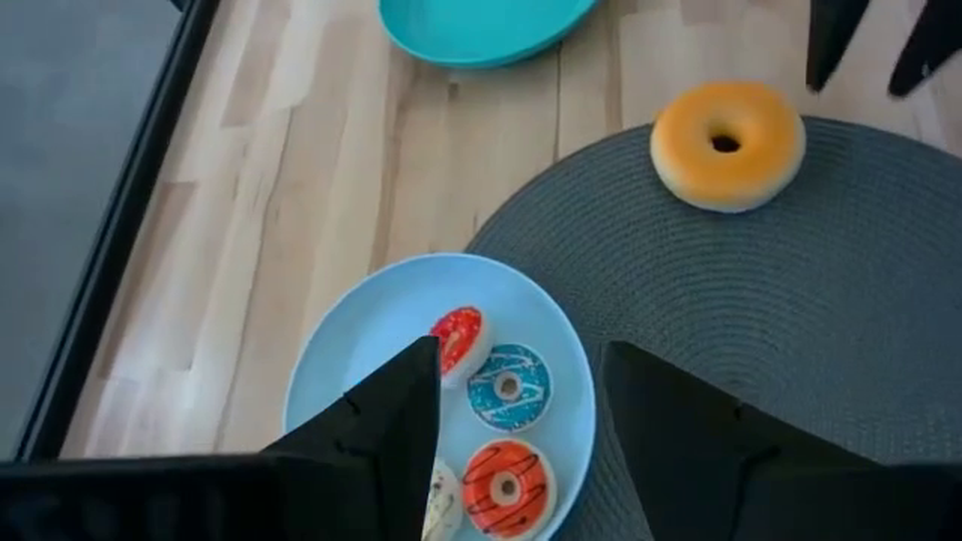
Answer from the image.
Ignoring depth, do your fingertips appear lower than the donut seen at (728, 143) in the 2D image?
Yes.
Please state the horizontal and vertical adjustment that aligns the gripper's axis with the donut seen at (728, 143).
Right: 132 mm, up: 31 mm.
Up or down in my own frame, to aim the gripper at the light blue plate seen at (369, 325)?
Down.
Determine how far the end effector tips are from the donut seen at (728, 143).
240 mm.
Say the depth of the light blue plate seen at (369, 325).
315 mm.
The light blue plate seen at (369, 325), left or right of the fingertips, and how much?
Left: 86 mm.
